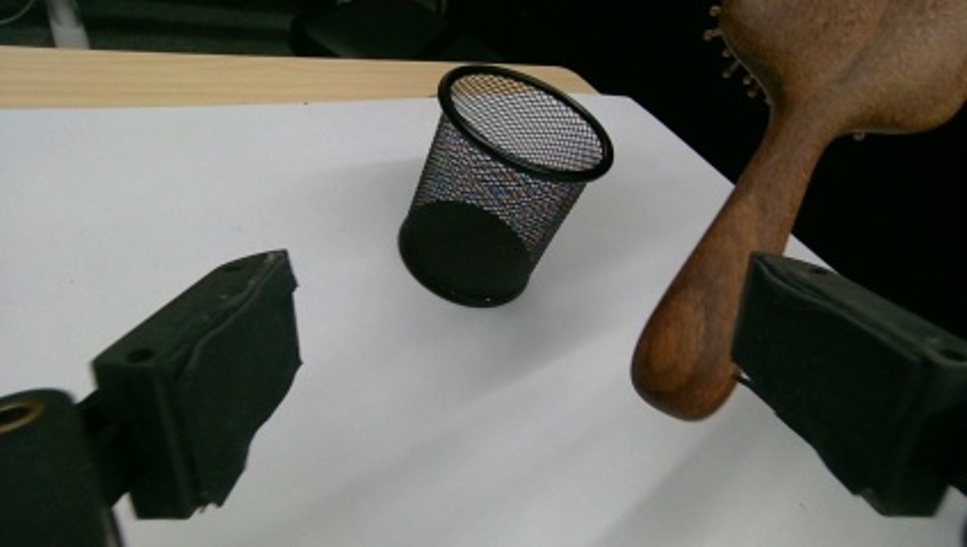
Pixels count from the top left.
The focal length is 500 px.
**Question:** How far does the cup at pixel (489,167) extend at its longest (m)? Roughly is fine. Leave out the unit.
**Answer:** 0.13

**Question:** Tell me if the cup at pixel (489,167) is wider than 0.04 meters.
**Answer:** Yes.

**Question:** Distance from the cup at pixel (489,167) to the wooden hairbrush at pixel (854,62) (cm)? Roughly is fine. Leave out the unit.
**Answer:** 13

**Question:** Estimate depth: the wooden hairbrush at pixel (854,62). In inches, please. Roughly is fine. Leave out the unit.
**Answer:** 6

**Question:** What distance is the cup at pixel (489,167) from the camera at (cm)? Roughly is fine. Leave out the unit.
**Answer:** 22

